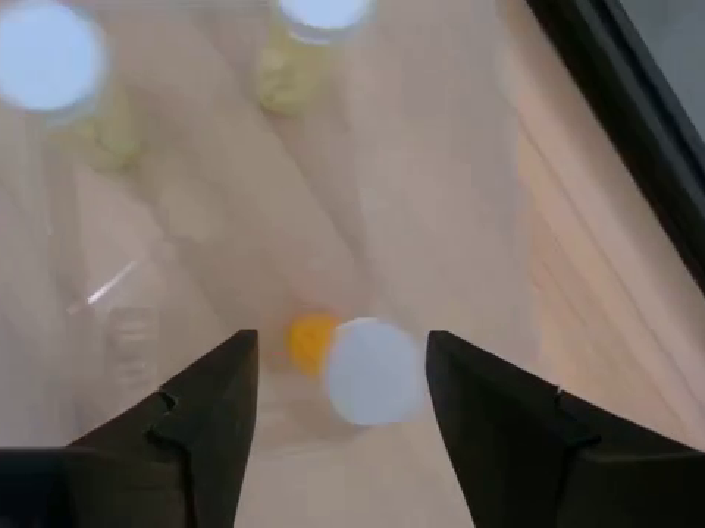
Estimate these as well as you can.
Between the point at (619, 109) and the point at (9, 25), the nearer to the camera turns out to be the point at (9, 25).
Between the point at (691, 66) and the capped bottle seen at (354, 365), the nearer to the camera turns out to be the capped bottle seen at (354, 365).
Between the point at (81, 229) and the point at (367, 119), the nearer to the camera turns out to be the point at (81, 229).
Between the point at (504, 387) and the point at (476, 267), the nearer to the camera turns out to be the point at (504, 387).
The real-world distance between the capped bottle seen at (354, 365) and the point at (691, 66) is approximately two hundred forty-one millimetres.
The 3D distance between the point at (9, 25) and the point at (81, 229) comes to seventy-seven millimetres.
